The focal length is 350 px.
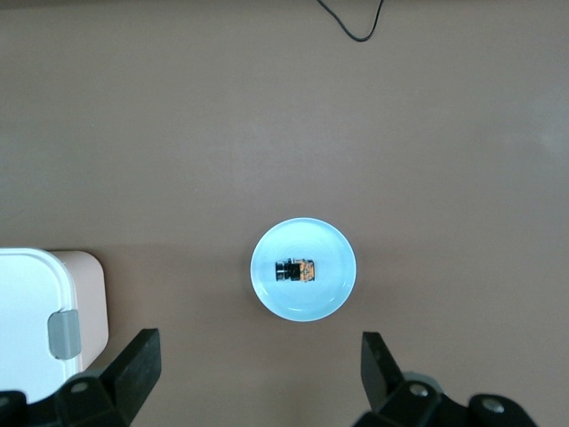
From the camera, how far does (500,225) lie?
0.623 meters

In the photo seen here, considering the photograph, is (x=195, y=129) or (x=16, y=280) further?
(x=195, y=129)

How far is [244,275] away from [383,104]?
0.392m

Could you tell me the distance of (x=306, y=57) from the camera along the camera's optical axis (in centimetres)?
59.8

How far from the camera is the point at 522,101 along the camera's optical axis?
23.97 inches

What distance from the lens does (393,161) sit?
2.009ft

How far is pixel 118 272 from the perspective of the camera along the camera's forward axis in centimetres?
61.8

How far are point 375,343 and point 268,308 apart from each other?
0.491 m

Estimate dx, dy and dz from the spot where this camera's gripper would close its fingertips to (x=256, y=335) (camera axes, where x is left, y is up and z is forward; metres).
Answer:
(0.045, -0.162, 0.467)

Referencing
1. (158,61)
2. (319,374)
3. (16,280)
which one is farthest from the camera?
(319,374)

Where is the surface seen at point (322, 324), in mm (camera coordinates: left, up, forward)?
(-65, -201, 631)

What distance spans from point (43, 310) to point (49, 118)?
0.338m

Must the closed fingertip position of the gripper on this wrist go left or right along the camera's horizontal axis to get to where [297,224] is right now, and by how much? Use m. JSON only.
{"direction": "right", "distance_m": 0.029}

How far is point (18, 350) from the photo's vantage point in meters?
0.466

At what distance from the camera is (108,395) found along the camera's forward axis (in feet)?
0.360

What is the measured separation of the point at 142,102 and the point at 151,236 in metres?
0.235

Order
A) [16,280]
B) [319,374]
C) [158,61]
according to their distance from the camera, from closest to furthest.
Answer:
[16,280], [158,61], [319,374]

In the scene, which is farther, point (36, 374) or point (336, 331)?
point (336, 331)

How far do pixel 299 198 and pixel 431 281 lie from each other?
287 mm

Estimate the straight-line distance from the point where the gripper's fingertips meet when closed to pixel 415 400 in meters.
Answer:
0.081

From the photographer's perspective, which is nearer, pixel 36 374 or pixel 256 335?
pixel 36 374

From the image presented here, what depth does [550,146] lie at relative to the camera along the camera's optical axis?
61.5cm

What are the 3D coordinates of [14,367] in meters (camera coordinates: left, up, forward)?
(0.372, -0.209, 0.467)

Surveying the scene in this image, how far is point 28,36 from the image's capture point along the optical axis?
0.588m

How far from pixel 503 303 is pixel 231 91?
24.77 inches

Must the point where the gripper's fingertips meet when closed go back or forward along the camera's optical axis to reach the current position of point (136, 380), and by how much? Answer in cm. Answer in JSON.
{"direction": "back", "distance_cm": 3.8}

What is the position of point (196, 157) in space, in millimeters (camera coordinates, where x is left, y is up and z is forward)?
(160, 101, 606)
